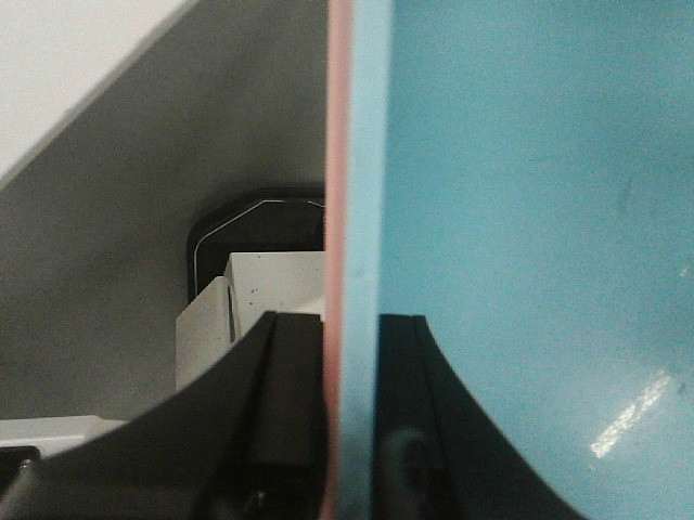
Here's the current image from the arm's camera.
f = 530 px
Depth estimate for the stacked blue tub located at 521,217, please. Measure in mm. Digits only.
183

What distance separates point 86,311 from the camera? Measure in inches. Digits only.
41

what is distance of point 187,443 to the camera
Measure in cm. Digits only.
7

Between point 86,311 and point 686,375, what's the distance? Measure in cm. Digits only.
105

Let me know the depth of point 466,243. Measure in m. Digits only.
0.18

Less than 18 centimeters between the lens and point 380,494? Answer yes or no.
Yes

